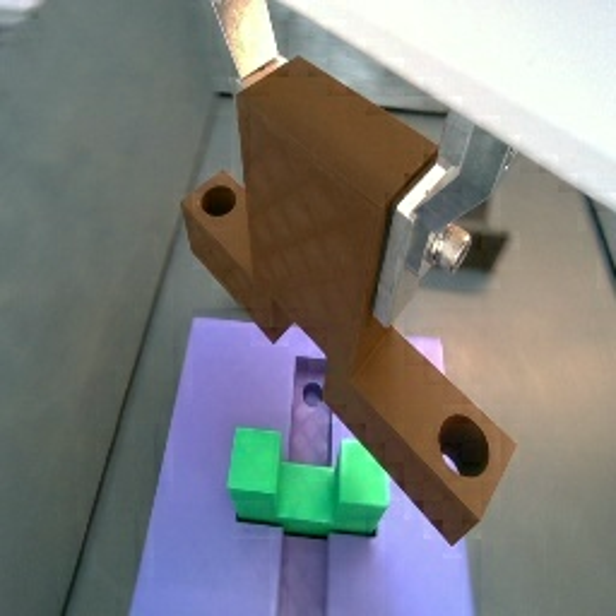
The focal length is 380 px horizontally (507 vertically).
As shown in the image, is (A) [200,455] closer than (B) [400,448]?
No

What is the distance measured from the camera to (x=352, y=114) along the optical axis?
0.426ft

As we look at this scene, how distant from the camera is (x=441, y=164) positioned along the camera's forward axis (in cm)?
10.7

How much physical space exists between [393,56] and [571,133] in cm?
3.4

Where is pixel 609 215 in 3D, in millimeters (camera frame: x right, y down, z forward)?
(399, -92, 482)

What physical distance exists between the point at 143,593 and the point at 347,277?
23.1 centimetres

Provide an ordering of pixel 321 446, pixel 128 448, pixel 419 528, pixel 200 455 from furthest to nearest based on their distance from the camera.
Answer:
1. pixel 128 448
2. pixel 321 446
3. pixel 200 455
4. pixel 419 528

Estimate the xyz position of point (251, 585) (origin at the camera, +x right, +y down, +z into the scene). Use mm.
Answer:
(-34, 142, 258)

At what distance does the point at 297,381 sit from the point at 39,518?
0.723ft

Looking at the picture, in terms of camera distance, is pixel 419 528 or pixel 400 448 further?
pixel 419 528

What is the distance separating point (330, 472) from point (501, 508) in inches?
6.63

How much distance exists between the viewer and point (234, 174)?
0.524 m

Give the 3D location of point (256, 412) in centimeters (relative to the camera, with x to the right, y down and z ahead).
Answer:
(-3.7, 6.3, 31.3)

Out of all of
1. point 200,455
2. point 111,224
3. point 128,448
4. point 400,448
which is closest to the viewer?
point 400,448

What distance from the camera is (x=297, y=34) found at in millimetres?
579

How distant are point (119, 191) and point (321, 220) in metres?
0.362

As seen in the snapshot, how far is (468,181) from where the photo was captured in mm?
97

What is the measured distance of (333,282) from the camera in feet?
0.468

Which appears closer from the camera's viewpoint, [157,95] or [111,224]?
[111,224]

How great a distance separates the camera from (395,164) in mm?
117

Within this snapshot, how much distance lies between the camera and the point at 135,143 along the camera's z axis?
449mm

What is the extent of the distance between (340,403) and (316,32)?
20.87 inches

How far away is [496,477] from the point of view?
0.149 metres
